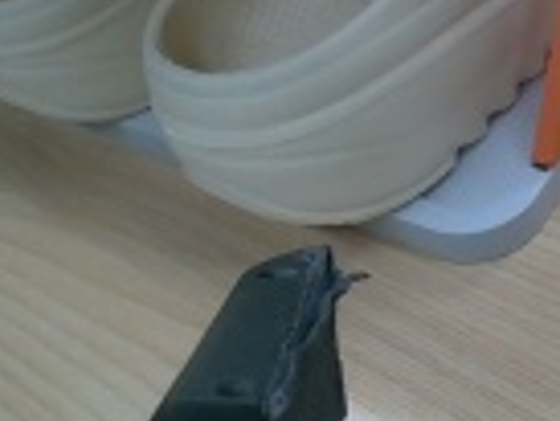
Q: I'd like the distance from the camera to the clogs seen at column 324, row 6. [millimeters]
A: That's 273 mm.
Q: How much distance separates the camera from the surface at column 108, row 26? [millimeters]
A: Roughly 299 mm.
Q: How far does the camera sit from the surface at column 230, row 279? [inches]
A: 11 in.
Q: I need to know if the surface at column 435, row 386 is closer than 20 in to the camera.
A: Yes
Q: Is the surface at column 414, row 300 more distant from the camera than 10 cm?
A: Yes
